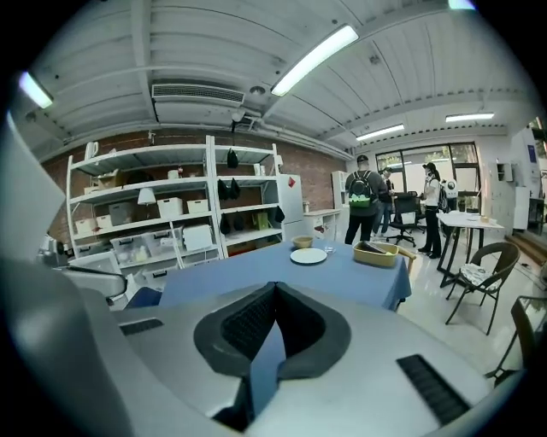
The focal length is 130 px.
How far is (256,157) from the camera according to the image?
2.071 m

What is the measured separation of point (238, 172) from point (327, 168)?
2.895 meters

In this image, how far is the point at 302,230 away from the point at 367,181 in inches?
53.97

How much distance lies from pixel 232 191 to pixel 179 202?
0.710 m

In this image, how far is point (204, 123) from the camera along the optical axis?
175.1cm

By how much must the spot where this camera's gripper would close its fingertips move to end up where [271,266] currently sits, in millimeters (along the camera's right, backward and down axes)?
(-11, -399, 136)

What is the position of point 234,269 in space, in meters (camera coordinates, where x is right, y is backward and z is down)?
(-0.170, -0.502, 0.203)

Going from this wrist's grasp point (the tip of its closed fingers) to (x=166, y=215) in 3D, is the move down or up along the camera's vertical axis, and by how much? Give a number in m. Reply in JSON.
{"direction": "up", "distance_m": 0.110}

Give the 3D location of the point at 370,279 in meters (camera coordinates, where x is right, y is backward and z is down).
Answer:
(0.288, -0.322, 0.181)

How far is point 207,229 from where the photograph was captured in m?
1.395

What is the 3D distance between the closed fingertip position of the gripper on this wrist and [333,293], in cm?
29.2

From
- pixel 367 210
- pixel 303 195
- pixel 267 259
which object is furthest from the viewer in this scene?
pixel 303 195

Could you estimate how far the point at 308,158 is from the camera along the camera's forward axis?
3.286 meters

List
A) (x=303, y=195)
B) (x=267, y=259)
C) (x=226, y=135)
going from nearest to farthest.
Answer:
1. (x=267, y=259)
2. (x=226, y=135)
3. (x=303, y=195)

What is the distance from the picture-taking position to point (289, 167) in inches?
114.95

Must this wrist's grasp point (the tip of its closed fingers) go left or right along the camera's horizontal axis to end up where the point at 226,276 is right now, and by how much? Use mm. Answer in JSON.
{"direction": "left", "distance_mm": 180}

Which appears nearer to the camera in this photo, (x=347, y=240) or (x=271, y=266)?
(x=271, y=266)

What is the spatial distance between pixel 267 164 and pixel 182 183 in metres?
1.682

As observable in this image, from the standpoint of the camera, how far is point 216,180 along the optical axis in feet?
4.887

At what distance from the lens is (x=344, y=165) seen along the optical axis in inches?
174.45

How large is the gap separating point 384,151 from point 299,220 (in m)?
4.253

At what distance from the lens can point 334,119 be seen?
94.08 inches

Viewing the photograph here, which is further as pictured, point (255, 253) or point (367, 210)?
point (367, 210)

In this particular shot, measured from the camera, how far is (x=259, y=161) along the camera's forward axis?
2.328m

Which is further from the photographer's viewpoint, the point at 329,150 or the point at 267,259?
the point at 329,150

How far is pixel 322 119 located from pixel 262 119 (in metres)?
1.448

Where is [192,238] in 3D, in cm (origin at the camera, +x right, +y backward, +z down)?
(-93.3, -129.8, 20.5)
